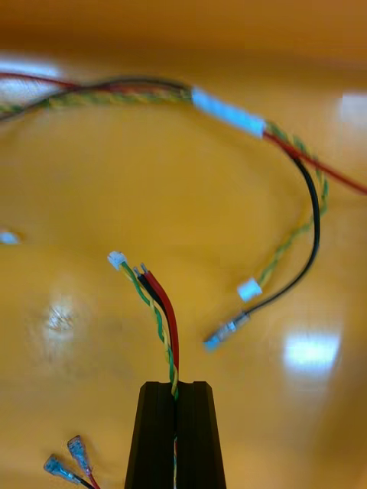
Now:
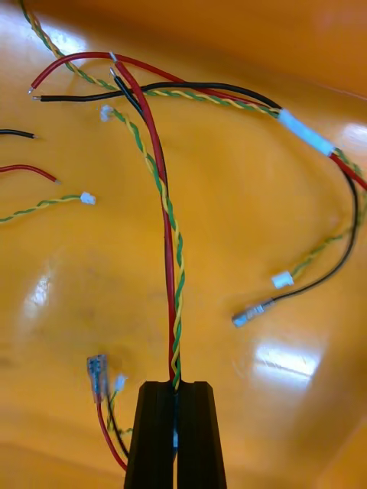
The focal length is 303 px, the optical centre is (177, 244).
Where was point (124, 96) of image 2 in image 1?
[17, 115]
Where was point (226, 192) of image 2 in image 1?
[161, 201]
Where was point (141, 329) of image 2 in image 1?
[108, 370]
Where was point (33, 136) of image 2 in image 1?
out of view
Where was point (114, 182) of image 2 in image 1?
[33, 214]
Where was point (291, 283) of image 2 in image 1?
[259, 292]
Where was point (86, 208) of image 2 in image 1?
[11, 249]
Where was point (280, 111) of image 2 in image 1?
[192, 94]
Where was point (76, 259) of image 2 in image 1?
[16, 306]
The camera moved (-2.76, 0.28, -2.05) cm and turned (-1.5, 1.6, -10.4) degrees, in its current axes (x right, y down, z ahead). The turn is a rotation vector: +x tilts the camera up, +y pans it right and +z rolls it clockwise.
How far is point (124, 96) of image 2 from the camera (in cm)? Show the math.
Same point in image 1: (17, 115)
Lens distortion: small
With the camera's turn undone = (17, 115) rotated by (1.5, -1.6, 10.4) degrees = (31, 75)
Disparity in x = 31 - 124 = -93 px
Pixels from centre = 31 - 177 = -146 px
Depth = (focal length * move right - pixels from centre * move ahead) / disparity = (303 * (-2.76) - (-146) * (-2.05)) / (-93) = (-836.28 - 299.3) / (-93) = -1135.58 / (-93) = 12.2 cm
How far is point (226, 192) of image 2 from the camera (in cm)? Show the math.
Same point in image 1: (161, 201)
Lens distortion: small
With the camera's turn undone = (161, 201) rotated by (1.5, -1.6, 10.4) degrees = (161, 190)
Disparity in x = 161 - 226 = -65 px
Pixels from centre = 161 - 177 = -16 px
Depth = (focal length * move right - pixels from centre * move ahead) / disparity = (303 * (-2.76) - (-16) * (-2.05)) / (-65) = (-836.28 - 32.8) / (-65) = -869.08 / (-65) = 13.4 cm
